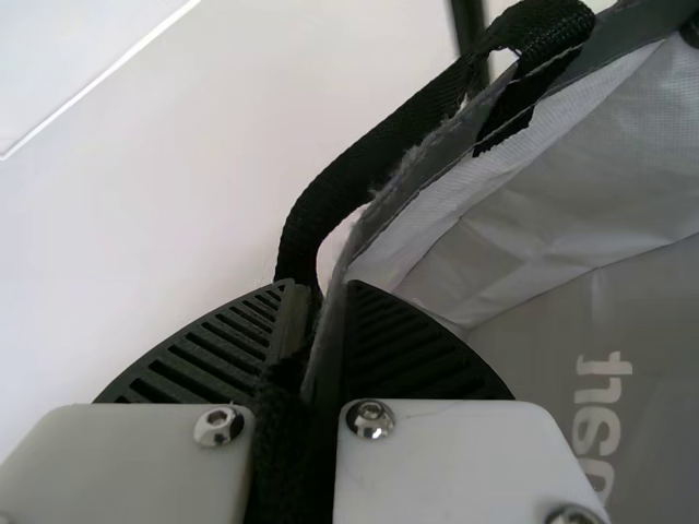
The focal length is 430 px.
depth of the surface at column 320, row 127
Answer: about 39.9 cm
Is it the surface at column 346, row 124 or the surface at column 205, row 75 that's closer to the camera?
Answer: the surface at column 205, row 75
I'd like the distance from the camera to the surface at column 409, row 20.
Answer: about 37.6 cm
How far is the surface at column 310, row 146 from me, looking through this camera?
Answer: about 40.7 cm
What's the z-distance of the surface at column 258, row 31 from the camera?
Answer: about 31.8 cm
